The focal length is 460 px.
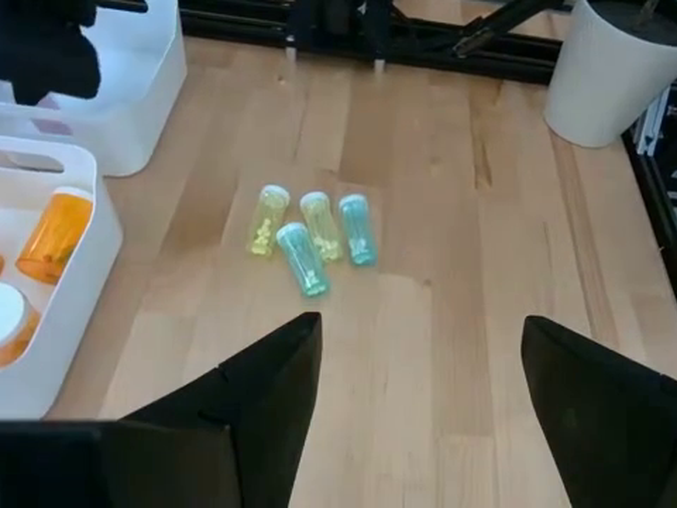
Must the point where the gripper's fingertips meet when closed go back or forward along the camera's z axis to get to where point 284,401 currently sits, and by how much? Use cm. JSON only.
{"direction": "back", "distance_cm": 2.7}

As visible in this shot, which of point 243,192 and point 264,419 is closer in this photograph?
point 264,419

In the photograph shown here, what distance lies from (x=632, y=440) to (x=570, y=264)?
39.6cm

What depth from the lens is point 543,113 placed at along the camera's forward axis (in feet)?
1.753

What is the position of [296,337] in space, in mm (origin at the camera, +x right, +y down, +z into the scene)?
(-8, 16, 91)

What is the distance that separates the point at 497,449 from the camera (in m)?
0.323

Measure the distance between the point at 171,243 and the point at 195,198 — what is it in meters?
0.052

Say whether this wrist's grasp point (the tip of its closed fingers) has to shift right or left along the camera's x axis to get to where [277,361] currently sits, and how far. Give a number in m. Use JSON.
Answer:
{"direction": "left", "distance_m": 0.031}

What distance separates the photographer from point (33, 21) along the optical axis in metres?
0.319

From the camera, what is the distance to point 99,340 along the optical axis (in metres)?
0.359

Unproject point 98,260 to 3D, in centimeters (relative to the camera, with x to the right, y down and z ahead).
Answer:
(-18.1, 0.5, 36.3)

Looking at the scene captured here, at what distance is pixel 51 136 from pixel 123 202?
7.3cm

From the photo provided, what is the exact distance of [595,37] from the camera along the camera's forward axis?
1.349 ft

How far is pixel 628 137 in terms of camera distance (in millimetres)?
516

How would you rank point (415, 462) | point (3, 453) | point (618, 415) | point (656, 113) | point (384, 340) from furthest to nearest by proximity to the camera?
1. point (656, 113)
2. point (384, 340)
3. point (415, 462)
4. point (618, 415)
5. point (3, 453)

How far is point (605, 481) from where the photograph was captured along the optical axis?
68mm

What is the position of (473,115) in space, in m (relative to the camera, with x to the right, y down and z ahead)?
(0.158, -0.163, 0.523)

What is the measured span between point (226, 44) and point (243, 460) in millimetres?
588

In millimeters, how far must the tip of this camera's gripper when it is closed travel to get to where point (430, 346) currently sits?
268

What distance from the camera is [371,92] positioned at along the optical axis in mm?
534

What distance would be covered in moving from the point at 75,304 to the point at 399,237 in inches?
10.26

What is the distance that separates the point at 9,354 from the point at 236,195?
212mm

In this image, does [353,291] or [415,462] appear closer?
[415,462]

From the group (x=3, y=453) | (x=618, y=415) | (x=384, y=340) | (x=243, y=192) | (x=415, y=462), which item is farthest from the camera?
(x=243, y=192)

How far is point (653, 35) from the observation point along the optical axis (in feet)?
1.357

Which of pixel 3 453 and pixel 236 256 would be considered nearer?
pixel 3 453

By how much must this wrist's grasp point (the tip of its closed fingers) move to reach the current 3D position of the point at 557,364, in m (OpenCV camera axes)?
(0.021, 0.001, -0.025)
